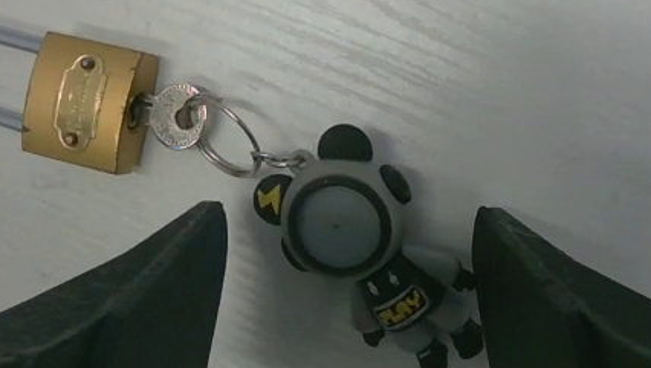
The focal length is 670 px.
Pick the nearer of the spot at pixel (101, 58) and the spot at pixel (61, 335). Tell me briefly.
I'd say the spot at pixel (61, 335).

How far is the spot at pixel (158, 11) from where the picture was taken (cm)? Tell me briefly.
Close to 16.0cm.

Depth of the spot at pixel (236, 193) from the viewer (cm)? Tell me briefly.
Its depth is about 16.1cm.

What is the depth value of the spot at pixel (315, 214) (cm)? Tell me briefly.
13.2cm, roughly.

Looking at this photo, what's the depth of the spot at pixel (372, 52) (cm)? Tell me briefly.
The spot at pixel (372, 52) sits about 15.0cm away.

